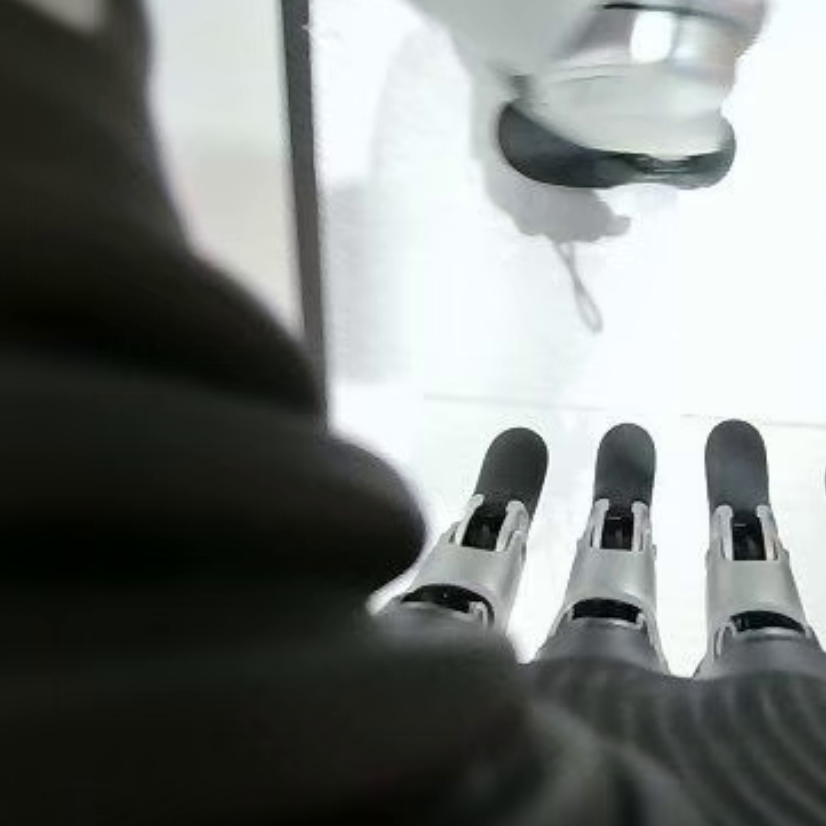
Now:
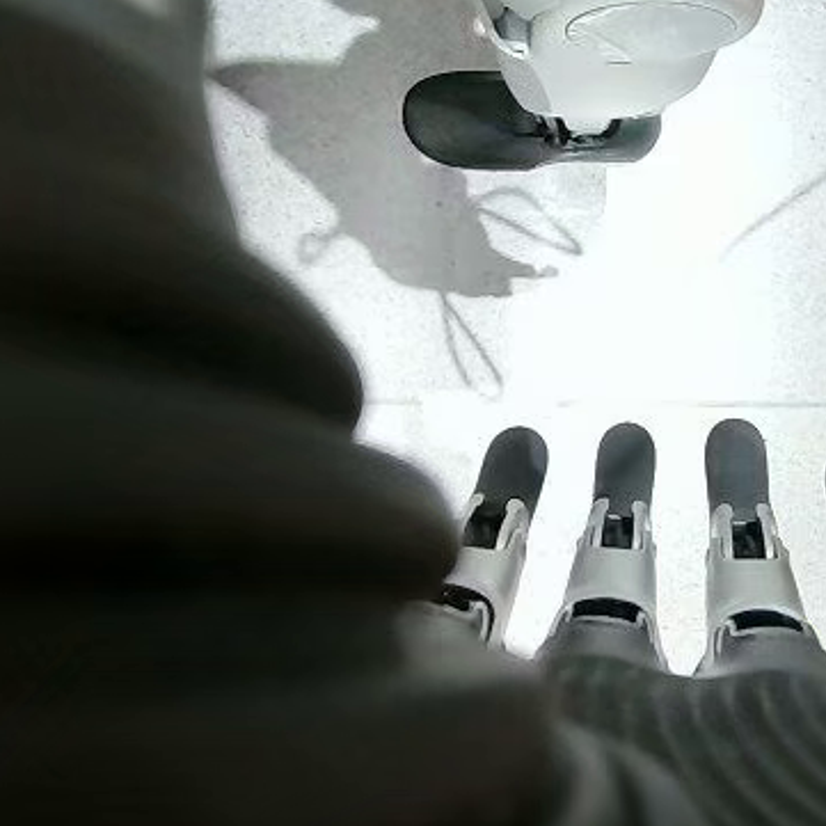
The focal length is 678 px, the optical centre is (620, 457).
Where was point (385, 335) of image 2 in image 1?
[470, 338]
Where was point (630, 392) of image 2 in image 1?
[693, 405]
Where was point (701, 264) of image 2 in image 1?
[773, 287]
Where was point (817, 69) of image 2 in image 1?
out of view
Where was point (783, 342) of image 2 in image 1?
out of view
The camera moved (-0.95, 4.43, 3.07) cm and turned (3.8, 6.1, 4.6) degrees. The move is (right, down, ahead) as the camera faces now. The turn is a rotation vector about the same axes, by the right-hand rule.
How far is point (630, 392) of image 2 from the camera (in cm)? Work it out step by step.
In image 1: (693, 405)
Lens distortion: small
With the camera's turn undone = (693, 405) rotated by (-3.8, -6.1, -4.6) degrees = (618, 447)
Disparity in y = 447 - 392 = 55 px
Pixels from centre = 447 - 457 = -10 px
Depth = (focal length · move down - pixels from centre · move ahead) / disparity = (678 · 4.43 - (-10) · 3.07) / 55 = (3003.54 - (-30.7)) / 55 = 3034.24 / 55 = 55.2 cm
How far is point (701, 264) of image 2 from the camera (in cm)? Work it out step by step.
In image 1: (773, 287)
Lens distortion: small
With the camera's turn undone = (773, 287) rotated by (-3.8, -6.1, -4.6) degrees = (685, 328)
Disparity in y = 328 - 264 = 64 px
Pixels from centre = 328 - 457 = -129 px
Depth = (focal length · move down - pixels from centre · move ahead) / disparity = (678 · 4.43 - (-129) · 3.07) / 64 = (3003.54 - (-396.03)) / 64 = 3399.57 / 64 = 53.1 cm
